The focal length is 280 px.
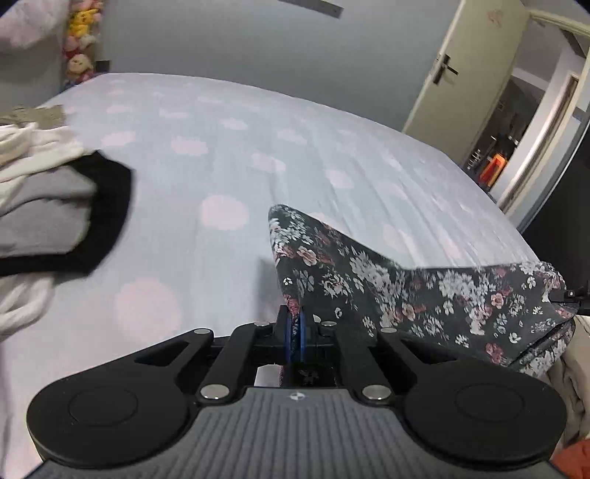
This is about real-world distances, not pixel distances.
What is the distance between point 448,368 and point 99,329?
24.8cm

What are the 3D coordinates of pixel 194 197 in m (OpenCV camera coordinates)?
(-0.138, -0.065, 0.344)

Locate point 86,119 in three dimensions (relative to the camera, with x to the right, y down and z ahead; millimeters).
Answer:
(-492, -296, 441)

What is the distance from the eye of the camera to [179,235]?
0.29m

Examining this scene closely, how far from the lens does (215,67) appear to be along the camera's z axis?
4.812 ft

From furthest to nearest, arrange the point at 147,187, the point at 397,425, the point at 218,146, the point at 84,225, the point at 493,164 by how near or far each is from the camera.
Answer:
the point at 493,164, the point at 218,146, the point at 147,187, the point at 84,225, the point at 397,425

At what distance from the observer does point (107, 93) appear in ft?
1.94

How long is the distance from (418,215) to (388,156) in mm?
319

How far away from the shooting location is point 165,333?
20.6 cm

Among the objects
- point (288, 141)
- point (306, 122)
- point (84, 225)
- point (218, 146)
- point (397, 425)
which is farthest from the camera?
point (306, 122)

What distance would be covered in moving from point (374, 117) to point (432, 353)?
2.06 metres

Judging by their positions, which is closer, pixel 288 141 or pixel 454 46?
pixel 288 141

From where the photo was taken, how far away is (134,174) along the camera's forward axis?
13.32 inches

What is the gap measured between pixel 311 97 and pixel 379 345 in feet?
6.32

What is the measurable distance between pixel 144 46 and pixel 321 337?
2077 millimetres

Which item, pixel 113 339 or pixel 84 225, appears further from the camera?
pixel 84 225

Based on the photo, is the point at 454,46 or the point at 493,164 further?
the point at 493,164

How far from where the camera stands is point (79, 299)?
191 mm

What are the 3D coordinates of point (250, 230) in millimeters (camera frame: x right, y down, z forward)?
(-58, -19, 334)

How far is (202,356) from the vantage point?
8.0cm

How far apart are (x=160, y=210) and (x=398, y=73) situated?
1953 millimetres

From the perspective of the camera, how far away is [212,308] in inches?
9.49

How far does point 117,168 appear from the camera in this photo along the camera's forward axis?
0.999 feet
